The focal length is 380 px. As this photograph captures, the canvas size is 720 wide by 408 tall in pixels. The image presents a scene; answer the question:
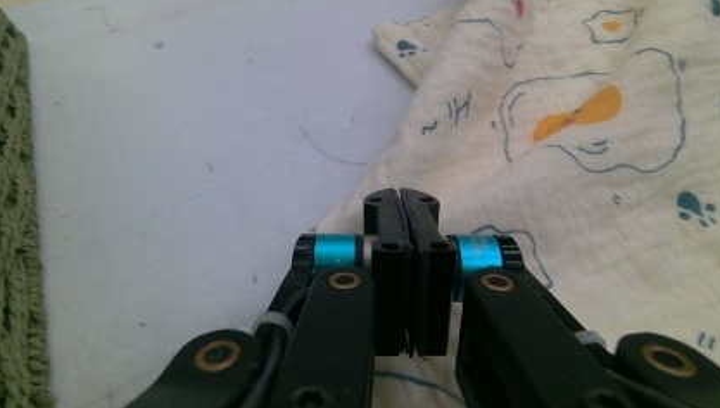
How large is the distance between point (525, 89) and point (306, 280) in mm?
151

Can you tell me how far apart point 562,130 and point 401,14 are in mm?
115

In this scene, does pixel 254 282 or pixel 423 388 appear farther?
pixel 254 282

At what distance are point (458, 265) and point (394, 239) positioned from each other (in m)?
0.015

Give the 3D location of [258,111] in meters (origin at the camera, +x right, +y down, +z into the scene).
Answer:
(-0.048, -0.044, 0.178)

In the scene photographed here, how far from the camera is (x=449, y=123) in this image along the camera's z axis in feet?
0.527

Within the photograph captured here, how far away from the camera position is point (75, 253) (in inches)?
5.56

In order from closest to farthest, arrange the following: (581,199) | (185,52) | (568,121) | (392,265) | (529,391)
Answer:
(529,391) < (392,265) < (581,199) < (568,121) < (185,52)

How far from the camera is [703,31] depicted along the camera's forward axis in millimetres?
187

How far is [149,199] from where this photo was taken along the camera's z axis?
15.3 cm

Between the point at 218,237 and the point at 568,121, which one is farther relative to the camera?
the point at 568,121

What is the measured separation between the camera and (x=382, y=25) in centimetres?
20.9

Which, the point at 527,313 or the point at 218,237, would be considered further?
the point at 218,237

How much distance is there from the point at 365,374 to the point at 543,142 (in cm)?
13.9

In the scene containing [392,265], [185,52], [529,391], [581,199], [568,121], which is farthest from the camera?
[185,52]

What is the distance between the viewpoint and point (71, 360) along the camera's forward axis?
4.72 inches

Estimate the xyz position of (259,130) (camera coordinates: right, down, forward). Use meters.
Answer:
(-0.046, -0.034, 0.172)

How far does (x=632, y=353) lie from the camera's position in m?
0.056

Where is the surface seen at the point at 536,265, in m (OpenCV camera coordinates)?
(0.054, 0.019, 0.115)

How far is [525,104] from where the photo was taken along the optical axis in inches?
6.78

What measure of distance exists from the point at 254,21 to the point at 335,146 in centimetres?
11.1

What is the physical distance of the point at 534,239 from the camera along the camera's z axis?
121 millimetres

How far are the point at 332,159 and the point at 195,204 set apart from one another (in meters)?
0.058
